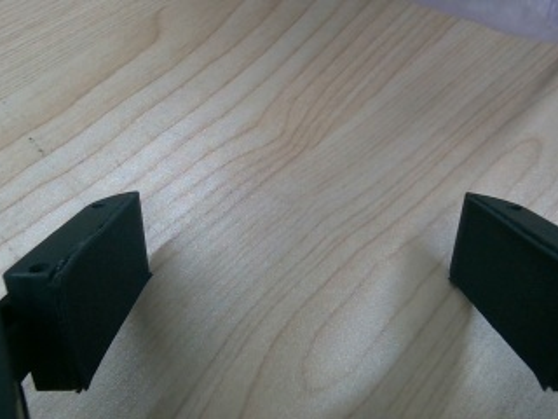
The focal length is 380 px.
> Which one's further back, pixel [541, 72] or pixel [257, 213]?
pixel [541, 72]
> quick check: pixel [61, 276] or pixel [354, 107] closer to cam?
pixel [61, 276]
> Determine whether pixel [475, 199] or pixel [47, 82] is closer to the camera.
pixel [475, 199]
